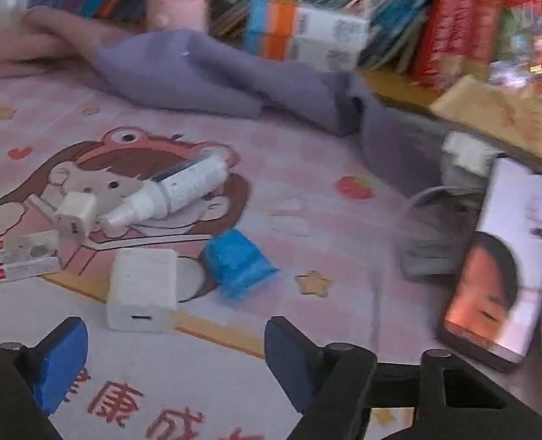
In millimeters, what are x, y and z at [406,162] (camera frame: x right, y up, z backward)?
(144, 59, -455)

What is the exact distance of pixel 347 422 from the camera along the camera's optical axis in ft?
0.220

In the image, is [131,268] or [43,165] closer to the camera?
[131,268]

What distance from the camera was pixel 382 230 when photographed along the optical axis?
382 millimetres

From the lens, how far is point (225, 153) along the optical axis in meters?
0.440

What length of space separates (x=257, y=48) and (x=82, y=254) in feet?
1.179

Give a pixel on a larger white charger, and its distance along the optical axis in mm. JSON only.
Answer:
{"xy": [142, 291], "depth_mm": 262}

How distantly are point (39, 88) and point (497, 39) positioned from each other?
2.088 ft

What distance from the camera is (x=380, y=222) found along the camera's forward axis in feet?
1.284

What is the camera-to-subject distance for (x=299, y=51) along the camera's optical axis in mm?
533

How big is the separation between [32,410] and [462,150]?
14.48 inches

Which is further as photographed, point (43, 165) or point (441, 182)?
point (441, 182)

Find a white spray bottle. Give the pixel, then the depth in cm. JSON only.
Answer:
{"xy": [171, 189], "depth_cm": 33.8}

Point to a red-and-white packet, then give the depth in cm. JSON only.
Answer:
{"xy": [24, 261], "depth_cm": 27.2}

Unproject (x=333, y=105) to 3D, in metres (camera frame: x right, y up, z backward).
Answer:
(0.072, 0.124, -0.481)

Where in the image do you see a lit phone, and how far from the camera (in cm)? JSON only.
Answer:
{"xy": [501, 264], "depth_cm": 30.4}

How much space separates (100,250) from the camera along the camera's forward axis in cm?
31.3

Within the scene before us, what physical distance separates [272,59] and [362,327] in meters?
0.331

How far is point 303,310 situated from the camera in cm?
30.3

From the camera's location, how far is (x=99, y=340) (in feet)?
0.838

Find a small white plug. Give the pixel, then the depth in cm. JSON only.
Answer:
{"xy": [75, 213], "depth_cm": 30.3}

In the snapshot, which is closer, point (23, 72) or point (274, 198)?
point (274, 198)
